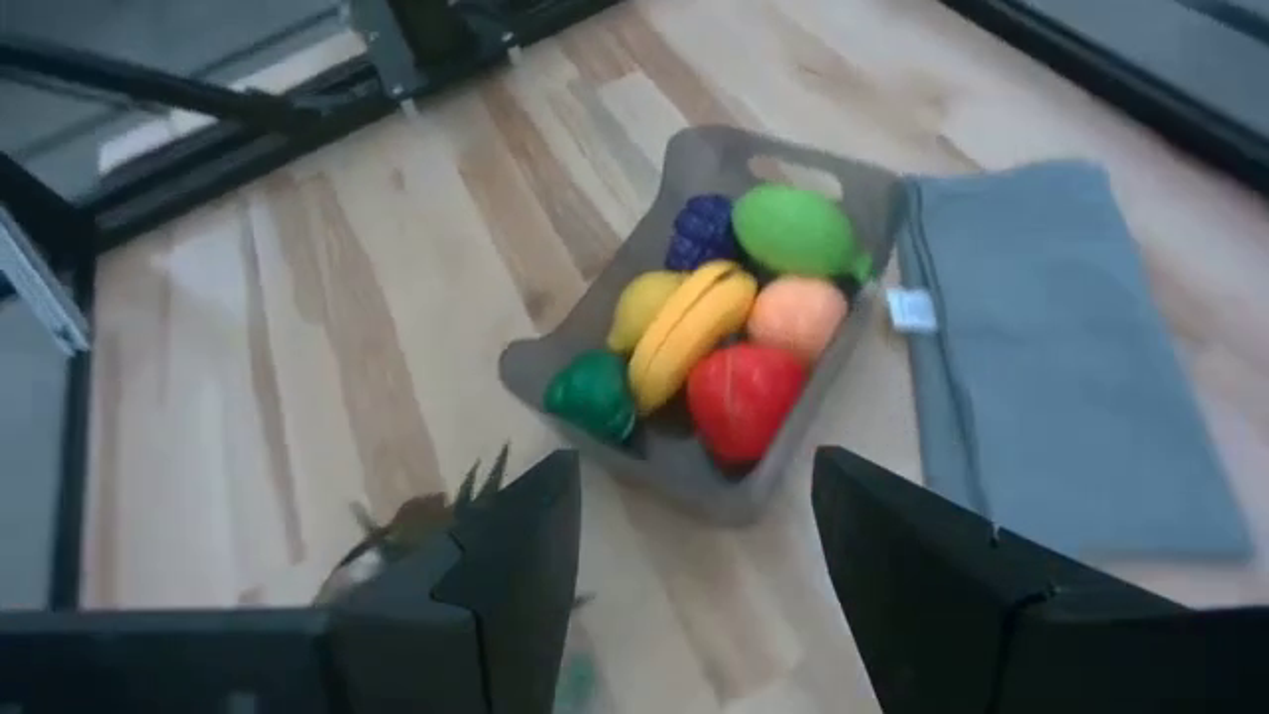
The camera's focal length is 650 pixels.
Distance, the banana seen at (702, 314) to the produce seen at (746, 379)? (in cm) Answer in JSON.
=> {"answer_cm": 4.4}
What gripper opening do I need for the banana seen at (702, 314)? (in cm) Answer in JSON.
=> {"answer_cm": 3.2}
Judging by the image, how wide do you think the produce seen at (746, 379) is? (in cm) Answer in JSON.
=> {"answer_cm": 5.0}
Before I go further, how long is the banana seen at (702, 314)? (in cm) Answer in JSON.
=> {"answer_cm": 8.6}
